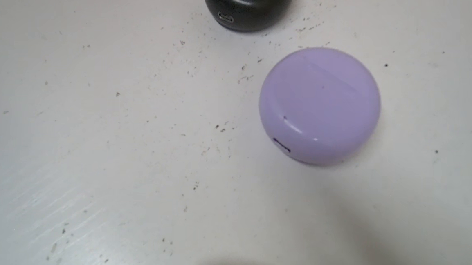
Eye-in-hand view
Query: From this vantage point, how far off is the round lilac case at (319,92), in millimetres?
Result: 110
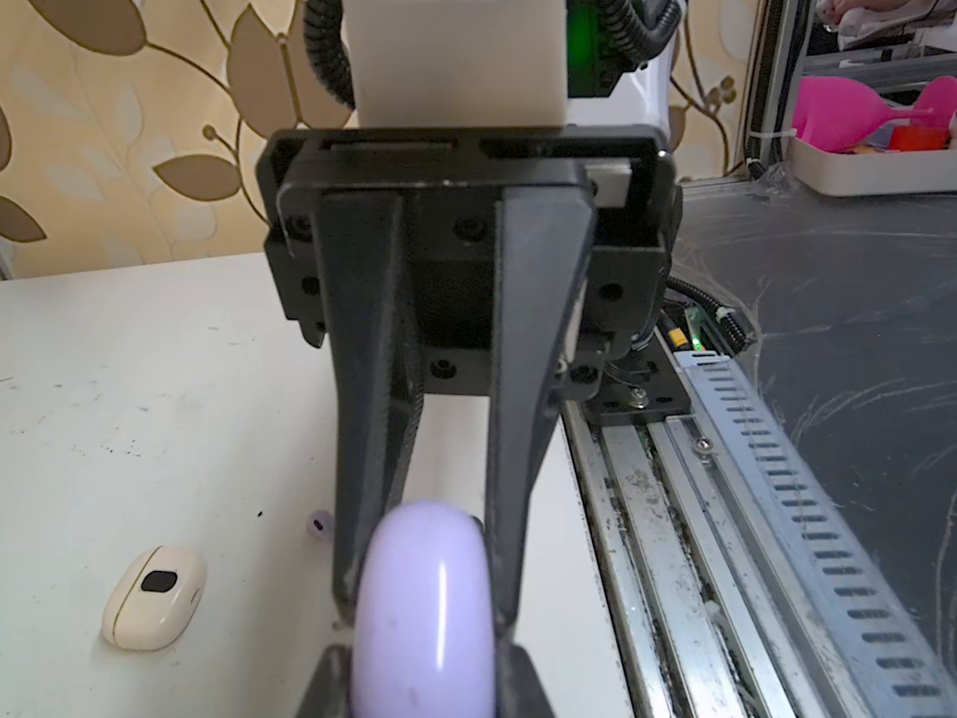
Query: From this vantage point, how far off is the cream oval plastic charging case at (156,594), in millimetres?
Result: 295
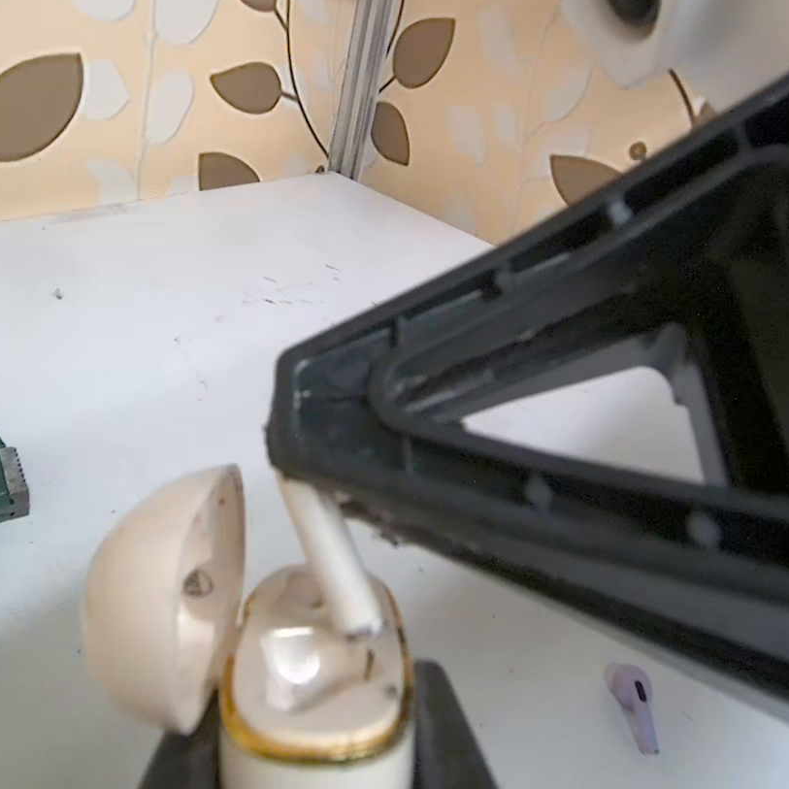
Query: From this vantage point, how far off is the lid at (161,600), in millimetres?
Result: 73
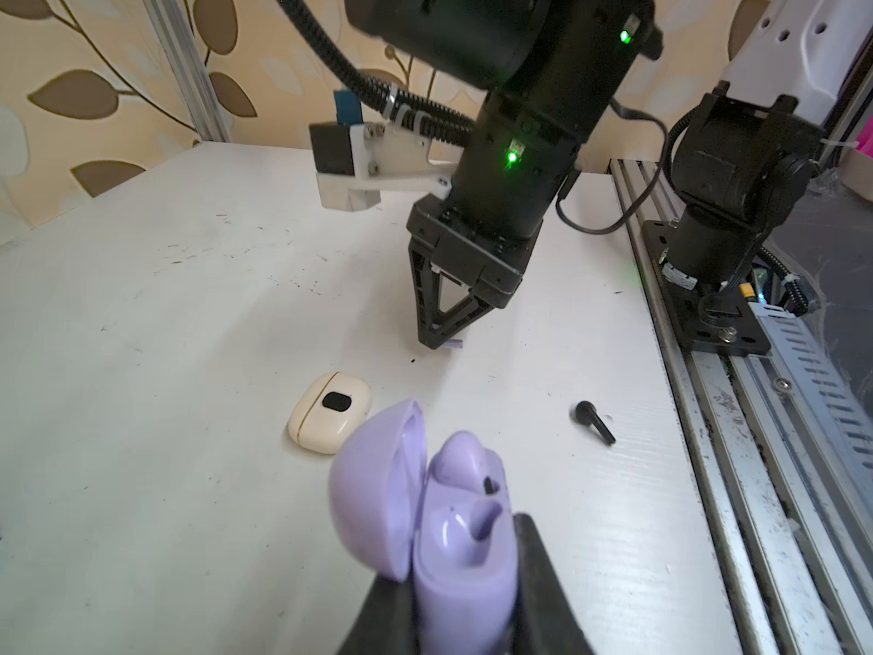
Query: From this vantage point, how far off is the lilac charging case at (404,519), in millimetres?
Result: 74
